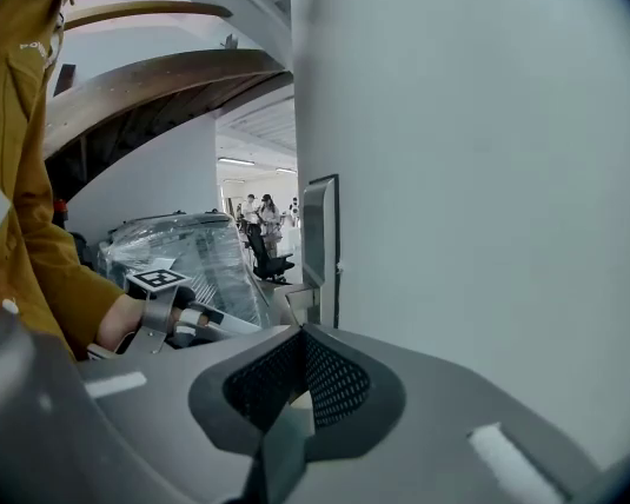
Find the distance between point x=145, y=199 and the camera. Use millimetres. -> Maybe 1335 mm.
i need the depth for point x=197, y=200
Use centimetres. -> It's about 191.7 cm away.
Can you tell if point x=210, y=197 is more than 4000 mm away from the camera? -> No
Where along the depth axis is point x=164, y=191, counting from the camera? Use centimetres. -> It's roughly 151.0 cm from the lens.
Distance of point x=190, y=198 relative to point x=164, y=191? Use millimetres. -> Around 339 mm, point to point.
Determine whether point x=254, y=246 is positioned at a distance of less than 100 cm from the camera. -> No
